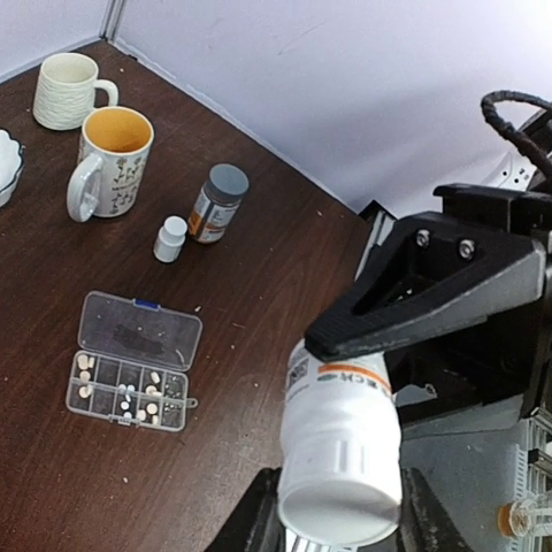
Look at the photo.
> Viewing this image upside down (turned, not mirrored), which side of the grey cap @ (228, 181) is the white bottle @ (340, 431) on, left or right?
Left
> To push the white bottle @ (340, 431) toward the grey cap @ (228, 181), which side of the white bottle @ (340, 431) does my hand go on, right or left, from the camera's view?
Right
> If this photo were rotated 180 degrees, which would then sit nearer the bottom edge, the grey cap @ (228, 181) or the white bottle @ (340, 431)?
The grey cap
